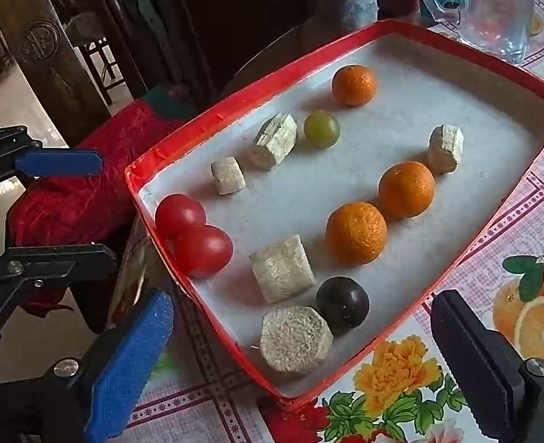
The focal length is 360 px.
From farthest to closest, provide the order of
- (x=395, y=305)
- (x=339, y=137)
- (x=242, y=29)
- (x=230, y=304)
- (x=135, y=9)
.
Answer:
(x=242, y=29) → (x=135, y=9) → (x=339, y=137) → (x=230, y=304) → (x=395, y=305)

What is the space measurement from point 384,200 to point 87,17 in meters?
1.969

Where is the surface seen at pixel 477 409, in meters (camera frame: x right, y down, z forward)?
(0.050, 0.049, 0.072)

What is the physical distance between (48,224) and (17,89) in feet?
9.910

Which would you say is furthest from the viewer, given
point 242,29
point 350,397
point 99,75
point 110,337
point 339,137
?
point 99,75

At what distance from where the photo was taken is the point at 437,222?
0.207m

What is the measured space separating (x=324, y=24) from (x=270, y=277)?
0.436 metres

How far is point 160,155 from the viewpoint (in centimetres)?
26.7

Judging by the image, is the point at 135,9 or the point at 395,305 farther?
the point at 135,9

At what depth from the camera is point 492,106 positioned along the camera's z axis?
0.253 meters

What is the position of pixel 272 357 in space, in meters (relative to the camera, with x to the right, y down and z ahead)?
(-0.001, 0.061, 0.156)

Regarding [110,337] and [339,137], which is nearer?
[110,337]

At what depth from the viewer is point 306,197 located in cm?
24.0

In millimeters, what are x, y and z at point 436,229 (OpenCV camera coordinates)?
(99, 6, 204)

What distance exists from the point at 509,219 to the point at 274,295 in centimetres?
15.6

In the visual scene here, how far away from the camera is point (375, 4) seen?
1.635ft

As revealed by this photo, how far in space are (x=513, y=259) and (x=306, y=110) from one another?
0.201m

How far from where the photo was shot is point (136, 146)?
0.660 meters

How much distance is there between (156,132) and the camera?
0.682 metres

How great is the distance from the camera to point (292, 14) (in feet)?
3.534

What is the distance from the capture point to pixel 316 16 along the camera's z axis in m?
0.496

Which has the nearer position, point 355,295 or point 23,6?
point 355,295

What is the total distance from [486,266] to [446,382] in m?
0.073
